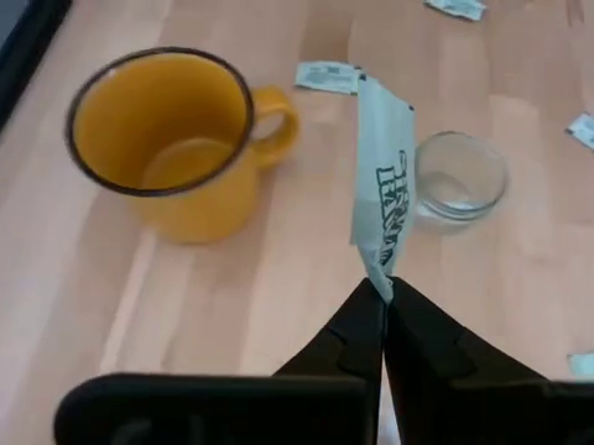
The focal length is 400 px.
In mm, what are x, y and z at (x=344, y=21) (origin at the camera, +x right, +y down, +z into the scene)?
(52, -216, 429)

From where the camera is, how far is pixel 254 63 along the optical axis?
40.6 centimetres

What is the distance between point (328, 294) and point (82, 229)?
0.664ft

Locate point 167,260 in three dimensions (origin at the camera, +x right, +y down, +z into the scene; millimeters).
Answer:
(-99, 29, 320)

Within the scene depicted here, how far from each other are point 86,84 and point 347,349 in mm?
269

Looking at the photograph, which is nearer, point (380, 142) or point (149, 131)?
point (380, 142)

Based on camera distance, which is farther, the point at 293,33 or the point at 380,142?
the point at 293,33

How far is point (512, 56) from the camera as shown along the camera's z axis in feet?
1.329

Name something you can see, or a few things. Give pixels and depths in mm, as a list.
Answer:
- pale green-and-white paper sachet (383,174): 87 mm

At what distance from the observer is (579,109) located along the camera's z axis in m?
0.375

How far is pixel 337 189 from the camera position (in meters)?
0.343

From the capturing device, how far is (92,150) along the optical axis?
258 mm

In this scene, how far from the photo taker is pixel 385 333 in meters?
0.086

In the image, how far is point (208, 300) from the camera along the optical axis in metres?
0.306

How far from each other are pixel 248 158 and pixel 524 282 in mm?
235

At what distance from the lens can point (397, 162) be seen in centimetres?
9.1

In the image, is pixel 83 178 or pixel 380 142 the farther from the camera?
pixel 83 178

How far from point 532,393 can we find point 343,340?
1.47 inches
